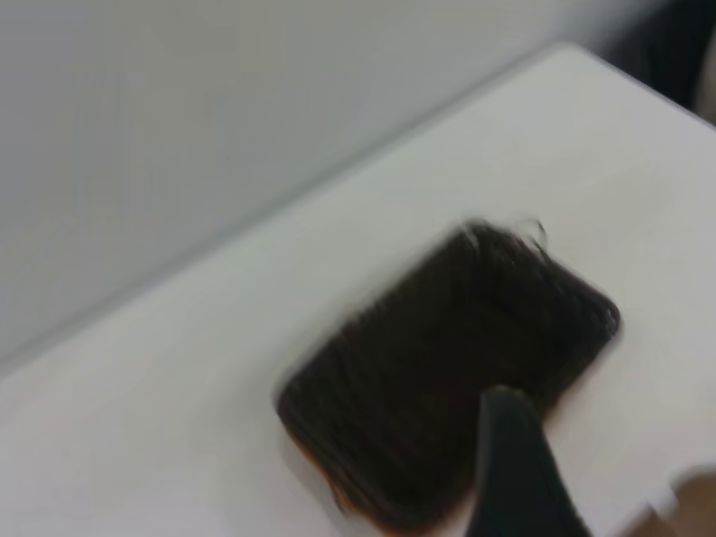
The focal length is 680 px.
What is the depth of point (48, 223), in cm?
72.1
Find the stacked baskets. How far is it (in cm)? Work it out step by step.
Position in the image: (449, 368)
Edge pixels: (331, 484), (554, 261)
Span in pixels = √((554 - 331)² + (484 - 261)²) = 315 px
Real span ≈ 31.9 cm
Depth = focal length · real span / span in pixels = 680 · 31.9 / 315 = 68.9 cm
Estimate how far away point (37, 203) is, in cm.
69.6
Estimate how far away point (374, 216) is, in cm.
92.9
